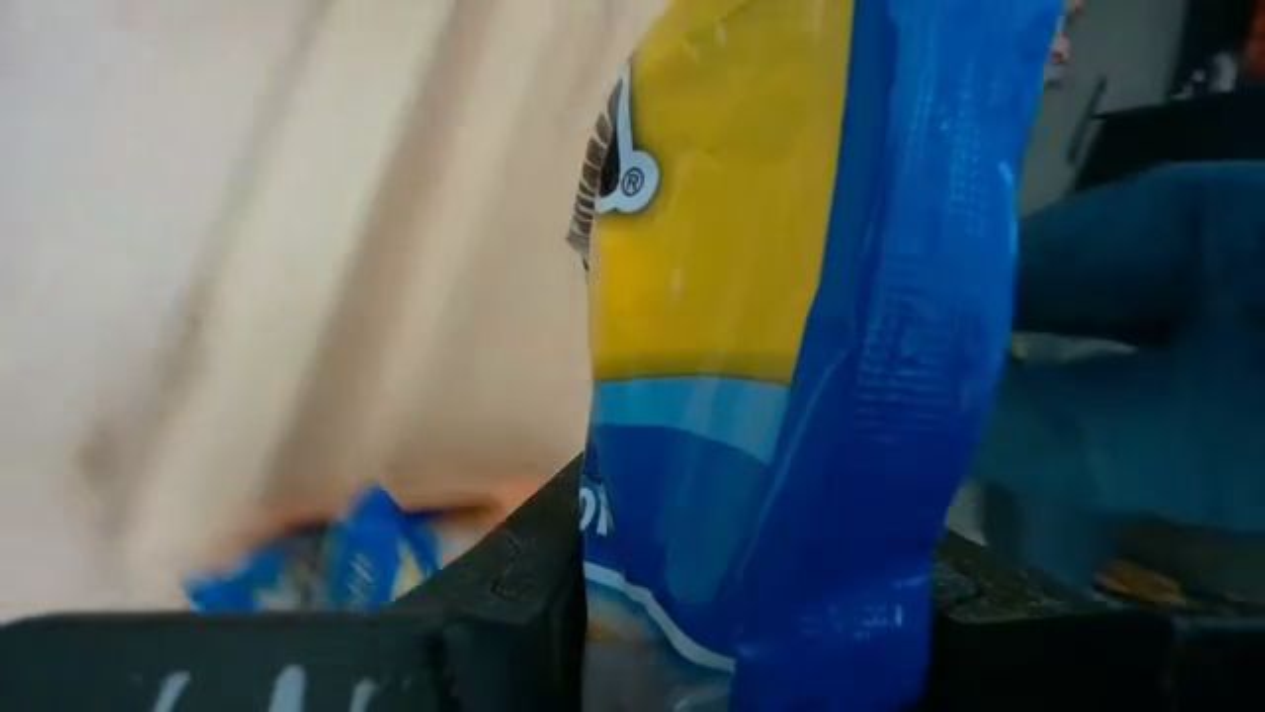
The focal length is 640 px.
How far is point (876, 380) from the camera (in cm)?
5.5
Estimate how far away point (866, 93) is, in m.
0.054
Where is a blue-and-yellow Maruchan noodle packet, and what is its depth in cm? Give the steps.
Location: (793, 297)
Opposite edges: (591, 311), (1000, 371)
Span in pixels = sqrt((1000 - 591)^2 + (371 - 311)^2) = 413 px
Real span ≈ 3.9 cm
Distance from the camera = focal length * real span / span in pixels = 640 * 3.9 / 413 = 6.0 cm
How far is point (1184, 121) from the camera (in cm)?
216.2
